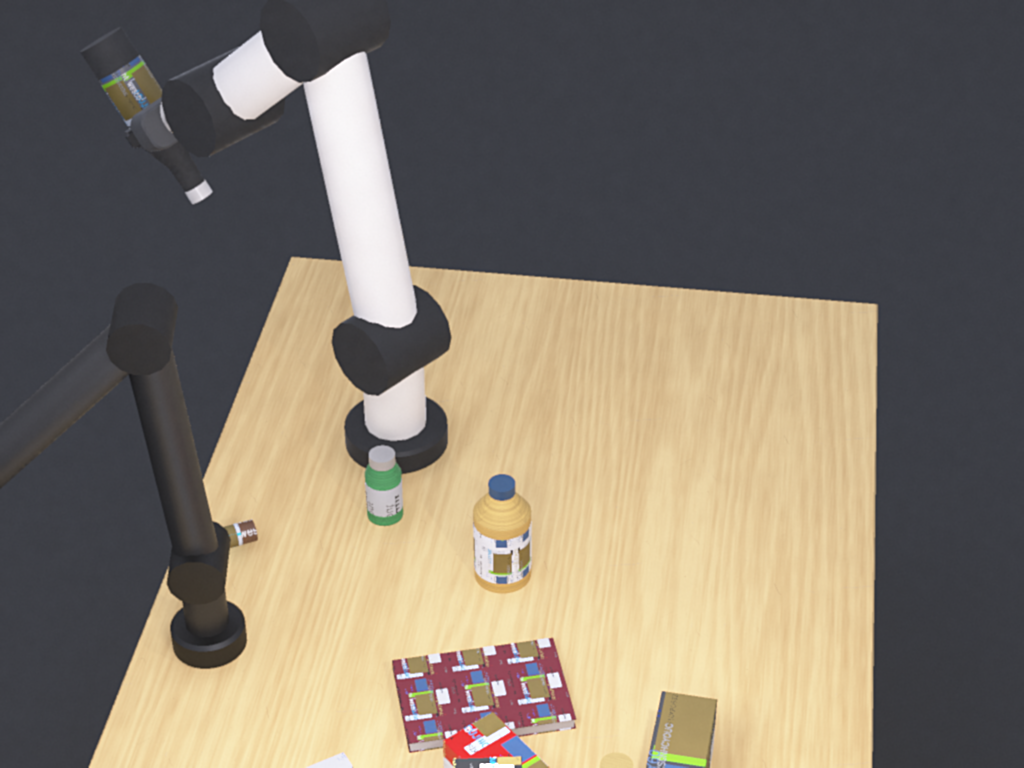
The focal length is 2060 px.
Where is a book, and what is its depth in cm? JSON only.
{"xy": [483, 690], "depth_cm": 218.2}
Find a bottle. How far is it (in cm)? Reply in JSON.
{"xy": [502, 537], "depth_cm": 226.4}
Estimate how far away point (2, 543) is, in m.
3.276
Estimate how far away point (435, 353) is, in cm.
242.1
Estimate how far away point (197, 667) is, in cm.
222.3
